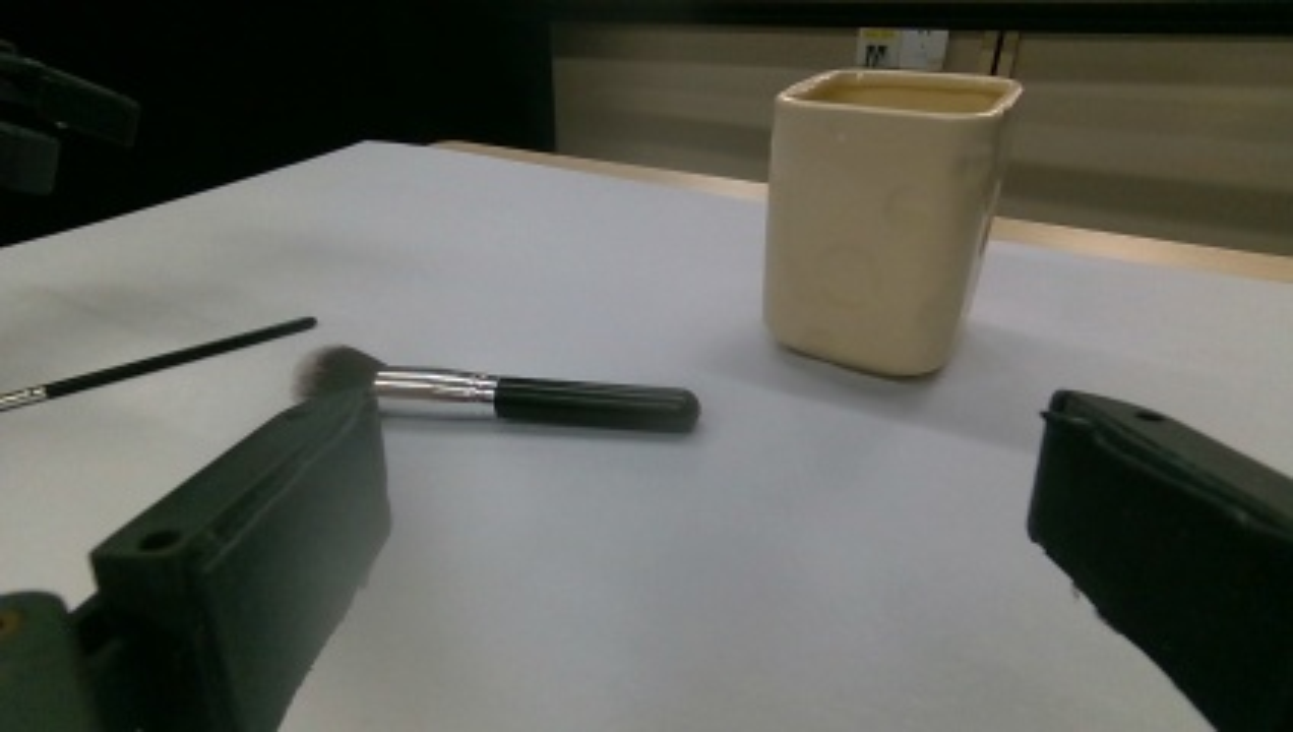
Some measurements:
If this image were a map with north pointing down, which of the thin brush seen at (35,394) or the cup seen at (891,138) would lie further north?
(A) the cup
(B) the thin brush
(B)

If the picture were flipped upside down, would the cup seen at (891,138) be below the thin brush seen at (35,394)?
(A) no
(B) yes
(B)

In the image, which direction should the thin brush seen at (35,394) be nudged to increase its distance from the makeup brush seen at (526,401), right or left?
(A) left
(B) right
(A)

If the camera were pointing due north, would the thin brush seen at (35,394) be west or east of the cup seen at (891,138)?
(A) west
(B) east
(A)

